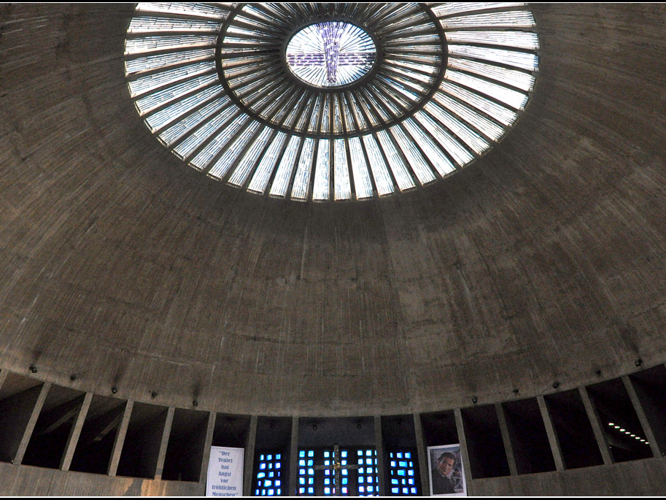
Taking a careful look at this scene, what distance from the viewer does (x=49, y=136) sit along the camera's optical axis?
17.3 m

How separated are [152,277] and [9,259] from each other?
4.44 metres

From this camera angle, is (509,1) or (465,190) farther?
(465,190)

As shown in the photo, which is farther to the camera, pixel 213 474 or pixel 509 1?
pixel 213 474

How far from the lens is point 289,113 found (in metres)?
20.1

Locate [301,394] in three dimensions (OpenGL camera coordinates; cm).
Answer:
(-119, -549, -2298)

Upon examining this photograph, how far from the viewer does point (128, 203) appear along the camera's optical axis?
1962 cm

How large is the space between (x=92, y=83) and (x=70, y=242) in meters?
5.31

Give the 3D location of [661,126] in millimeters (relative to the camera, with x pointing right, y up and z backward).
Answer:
(9173, 3437, -16783)

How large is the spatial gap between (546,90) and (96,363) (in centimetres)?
1690

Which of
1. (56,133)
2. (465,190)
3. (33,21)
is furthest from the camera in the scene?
(465,190)

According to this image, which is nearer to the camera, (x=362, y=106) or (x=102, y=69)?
(x=102, y=69)

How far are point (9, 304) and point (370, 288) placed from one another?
1203 centimetres

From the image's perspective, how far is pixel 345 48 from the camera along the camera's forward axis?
60.5 feet

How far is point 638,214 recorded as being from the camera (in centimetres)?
1844

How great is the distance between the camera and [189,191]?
2042 cm

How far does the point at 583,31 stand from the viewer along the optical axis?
15395 mm

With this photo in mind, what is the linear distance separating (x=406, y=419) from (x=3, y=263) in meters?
14.8

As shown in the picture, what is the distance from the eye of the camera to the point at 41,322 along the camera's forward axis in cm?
1936

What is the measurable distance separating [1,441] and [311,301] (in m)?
11.2

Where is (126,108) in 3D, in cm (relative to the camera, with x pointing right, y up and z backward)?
(-613, 420, -1798)

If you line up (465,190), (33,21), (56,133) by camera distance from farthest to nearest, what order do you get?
(465,190), (56,133), (33,21)

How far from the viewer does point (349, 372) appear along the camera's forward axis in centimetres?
2303
